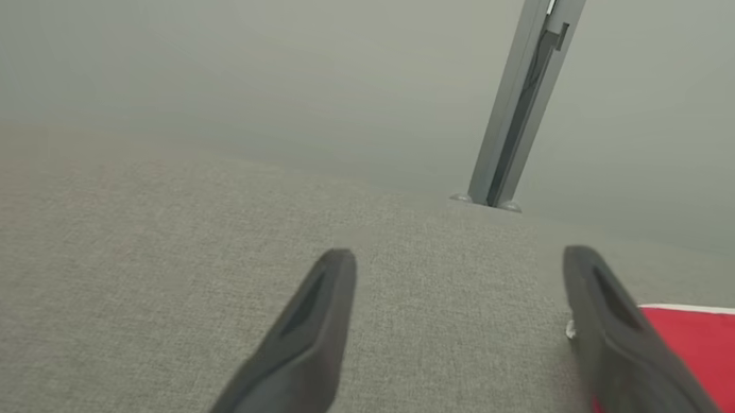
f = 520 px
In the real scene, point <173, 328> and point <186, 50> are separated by 53.0 centimetres, point to point.
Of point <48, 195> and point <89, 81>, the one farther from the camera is point <89, 81>.
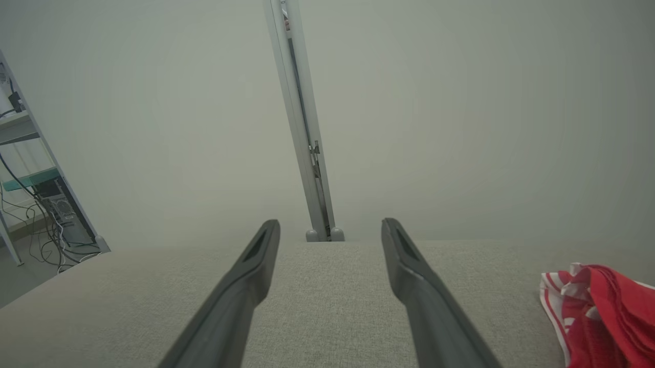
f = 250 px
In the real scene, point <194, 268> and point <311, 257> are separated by 20.6 centimetres, point to point.
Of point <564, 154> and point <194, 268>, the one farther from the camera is point <564, 154>.
